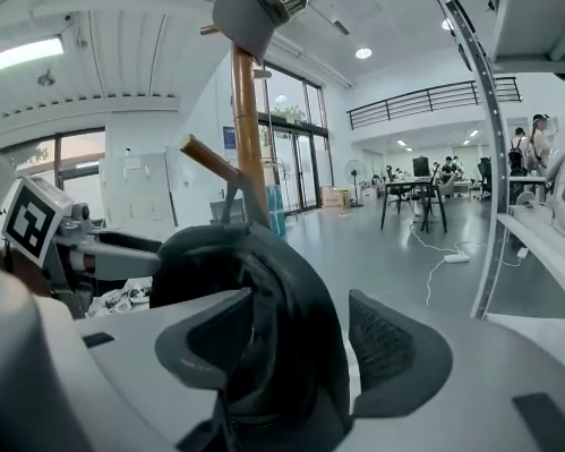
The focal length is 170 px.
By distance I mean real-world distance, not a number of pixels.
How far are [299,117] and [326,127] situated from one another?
129.6cm

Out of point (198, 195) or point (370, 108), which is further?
point (370, 108)

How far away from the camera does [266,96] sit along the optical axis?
11.861 ft

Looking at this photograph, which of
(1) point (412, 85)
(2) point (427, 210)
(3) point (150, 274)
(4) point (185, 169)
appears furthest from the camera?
(1) point (412, 85)

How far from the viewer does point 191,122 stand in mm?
2513

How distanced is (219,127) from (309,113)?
10.507 feet

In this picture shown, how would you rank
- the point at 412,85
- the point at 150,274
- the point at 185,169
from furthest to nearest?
the point at 412,85
the point at 185,169
the point at 150,274

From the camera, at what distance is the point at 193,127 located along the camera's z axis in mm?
2537

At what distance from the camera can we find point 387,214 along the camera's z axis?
10.722 feet

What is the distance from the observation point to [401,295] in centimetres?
108.6

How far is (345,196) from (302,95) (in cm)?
348.5

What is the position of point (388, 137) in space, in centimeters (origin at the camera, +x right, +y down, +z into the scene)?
(350.2, -286.3, 455.4)

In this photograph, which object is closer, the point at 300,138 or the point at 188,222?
the point at 188,222

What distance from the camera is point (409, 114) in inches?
149.34

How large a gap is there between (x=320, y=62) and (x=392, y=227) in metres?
5.094

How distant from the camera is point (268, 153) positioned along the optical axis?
3.868 meters

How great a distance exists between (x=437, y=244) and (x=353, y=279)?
1.209 metres

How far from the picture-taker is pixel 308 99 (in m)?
4.588

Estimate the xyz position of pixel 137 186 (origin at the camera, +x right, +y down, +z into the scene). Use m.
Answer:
(-1.935, -0.474, 1.875)

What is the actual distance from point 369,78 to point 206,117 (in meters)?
5.554

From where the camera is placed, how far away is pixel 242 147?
20.1 centimetres

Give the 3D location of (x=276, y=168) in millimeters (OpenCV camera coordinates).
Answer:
(-149, -1412, 4030)

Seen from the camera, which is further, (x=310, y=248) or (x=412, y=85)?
(x=412, y=85)
